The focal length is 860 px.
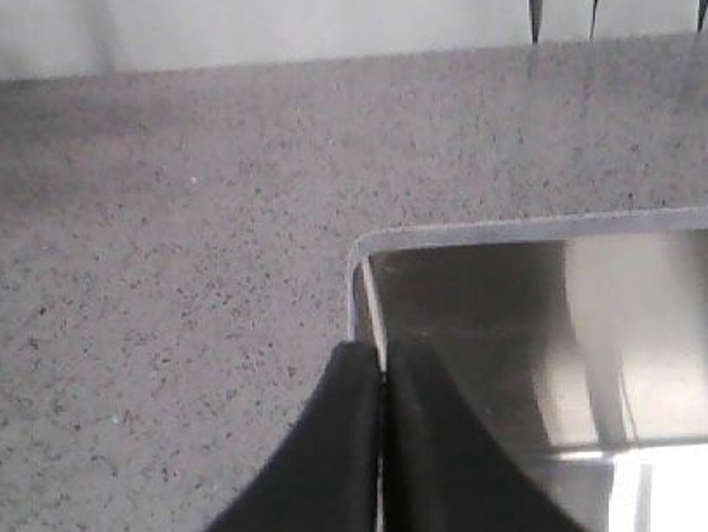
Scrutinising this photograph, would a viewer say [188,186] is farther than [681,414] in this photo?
No

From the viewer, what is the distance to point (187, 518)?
0.34 meters

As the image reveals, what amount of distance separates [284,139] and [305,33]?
0.10 metres

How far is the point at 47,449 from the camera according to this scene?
36.6 cm

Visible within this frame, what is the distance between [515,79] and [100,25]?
0.893 ft

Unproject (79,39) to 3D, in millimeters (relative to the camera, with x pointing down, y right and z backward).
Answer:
(-150, -181, -558)

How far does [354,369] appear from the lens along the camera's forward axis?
0.343 ft

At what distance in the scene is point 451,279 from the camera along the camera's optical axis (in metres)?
0.45

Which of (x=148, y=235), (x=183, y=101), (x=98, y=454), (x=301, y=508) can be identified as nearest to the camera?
(x=301, y=508)

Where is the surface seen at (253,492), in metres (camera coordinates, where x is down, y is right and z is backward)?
(0.020, -0.009, -0.080)

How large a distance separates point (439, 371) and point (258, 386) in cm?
28.1

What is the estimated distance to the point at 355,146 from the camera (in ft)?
1.62

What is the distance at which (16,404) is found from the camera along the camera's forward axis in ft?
1.26

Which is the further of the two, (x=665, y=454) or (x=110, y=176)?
(x=665, y=454)

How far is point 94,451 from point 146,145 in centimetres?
21.1

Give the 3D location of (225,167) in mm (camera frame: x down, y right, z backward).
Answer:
(-57, -74, -489)

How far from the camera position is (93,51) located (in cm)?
56.4

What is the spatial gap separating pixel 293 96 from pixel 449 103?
0.10 meters

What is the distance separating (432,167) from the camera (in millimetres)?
473

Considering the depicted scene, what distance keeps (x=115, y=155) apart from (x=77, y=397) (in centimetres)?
17.5

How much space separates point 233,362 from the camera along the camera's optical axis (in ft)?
1.27

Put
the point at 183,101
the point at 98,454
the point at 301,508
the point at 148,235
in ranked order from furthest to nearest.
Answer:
the point at 183,101, the point at 148,235, the point at 98,454, the point at 301,508
